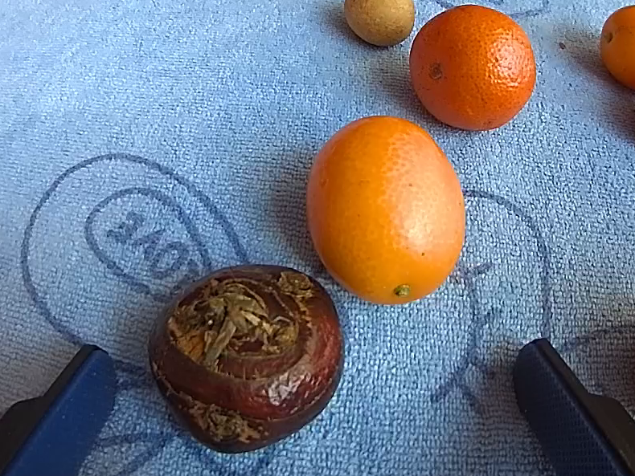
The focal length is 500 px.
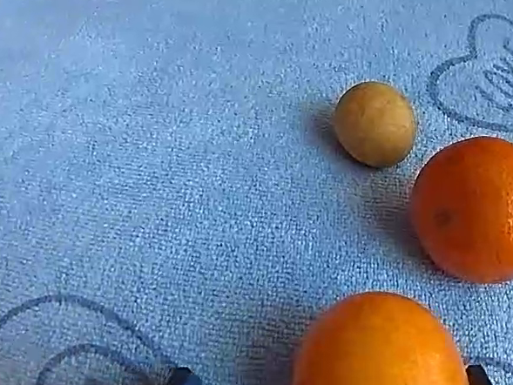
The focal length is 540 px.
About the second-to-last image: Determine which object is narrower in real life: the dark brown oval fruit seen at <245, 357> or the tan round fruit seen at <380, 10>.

tan round fruit

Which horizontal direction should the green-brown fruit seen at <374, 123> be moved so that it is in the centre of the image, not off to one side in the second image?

left

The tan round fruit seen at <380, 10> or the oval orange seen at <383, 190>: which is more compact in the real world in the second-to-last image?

tan round fruit

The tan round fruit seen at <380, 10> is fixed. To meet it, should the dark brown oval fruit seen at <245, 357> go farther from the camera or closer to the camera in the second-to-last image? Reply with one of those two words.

farther

